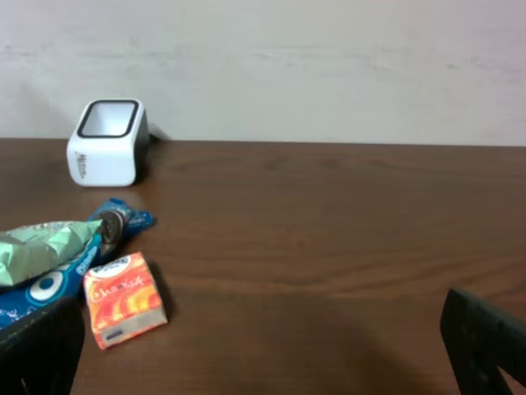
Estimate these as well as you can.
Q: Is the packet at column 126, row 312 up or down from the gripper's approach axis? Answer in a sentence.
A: In gripper coordinates, the vertical direction toward the packet at column 126, row 312 is down.
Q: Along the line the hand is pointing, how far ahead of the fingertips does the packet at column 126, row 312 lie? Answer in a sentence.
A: The fingertips would draw even with the packet at column 126, row 312 after a forward move of 13 cm.
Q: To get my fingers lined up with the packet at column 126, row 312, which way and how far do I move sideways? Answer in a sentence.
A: With respect to the gripper tips, the lateral displacement of the packet at column 126, row 312 is 10 cm left.
